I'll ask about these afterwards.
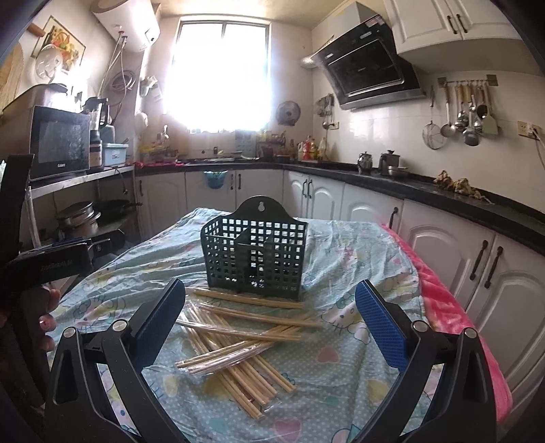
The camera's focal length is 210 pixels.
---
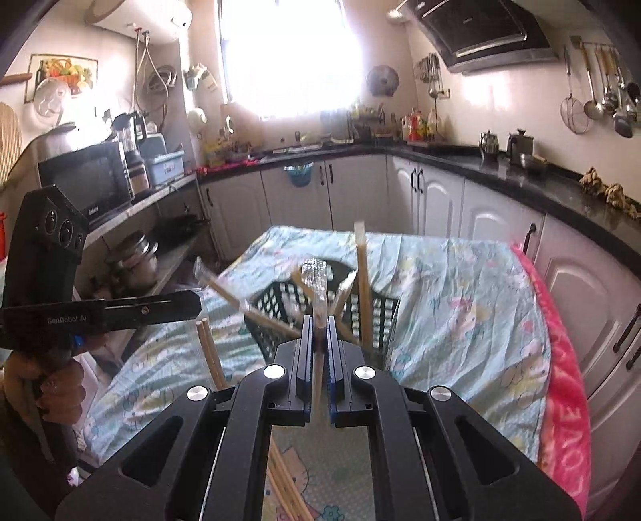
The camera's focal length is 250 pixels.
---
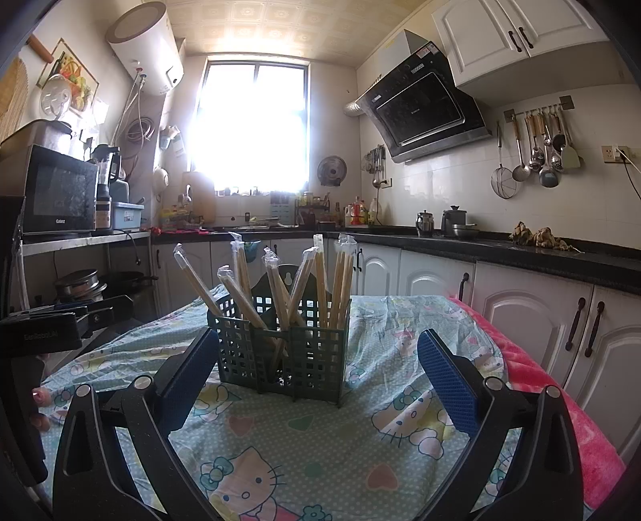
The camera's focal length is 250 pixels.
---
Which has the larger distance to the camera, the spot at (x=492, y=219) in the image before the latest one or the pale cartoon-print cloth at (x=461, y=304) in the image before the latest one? the spot at (x=492, y=219) in the image before the latest one
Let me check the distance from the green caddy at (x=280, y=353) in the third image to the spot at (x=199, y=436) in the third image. approximately 5.8 inches
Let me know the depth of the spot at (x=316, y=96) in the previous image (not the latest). approximately 70.1 inches
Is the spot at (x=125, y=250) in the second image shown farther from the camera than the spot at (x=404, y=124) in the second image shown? no
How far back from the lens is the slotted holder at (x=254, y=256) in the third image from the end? approximately 13.8 inches
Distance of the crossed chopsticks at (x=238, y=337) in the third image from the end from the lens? approximately 10.3 inches
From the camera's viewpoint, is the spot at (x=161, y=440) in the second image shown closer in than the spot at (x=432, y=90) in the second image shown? yes
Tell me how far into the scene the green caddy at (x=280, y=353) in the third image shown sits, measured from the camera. approximately 11.4 inches
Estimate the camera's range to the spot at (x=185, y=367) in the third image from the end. approximately 7.5 inches
